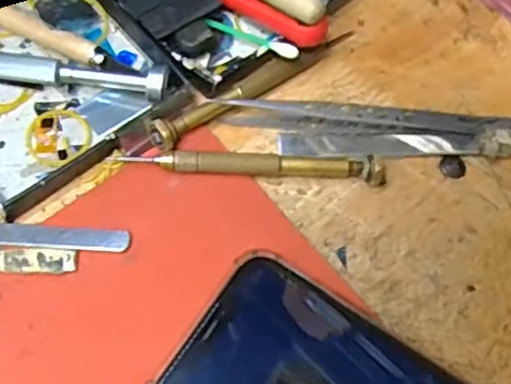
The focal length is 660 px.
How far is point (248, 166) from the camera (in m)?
0.270
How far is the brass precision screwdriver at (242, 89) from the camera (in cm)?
29.0
